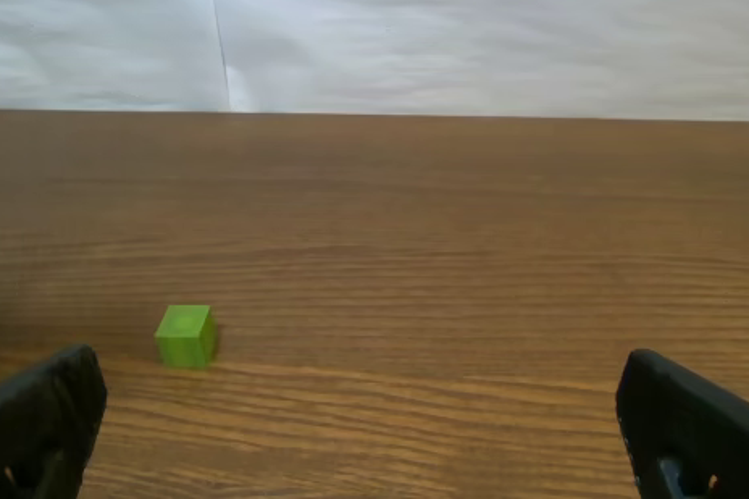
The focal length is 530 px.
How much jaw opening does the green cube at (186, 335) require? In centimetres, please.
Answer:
3.4 cm
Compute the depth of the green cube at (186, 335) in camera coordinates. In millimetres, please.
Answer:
305 mm
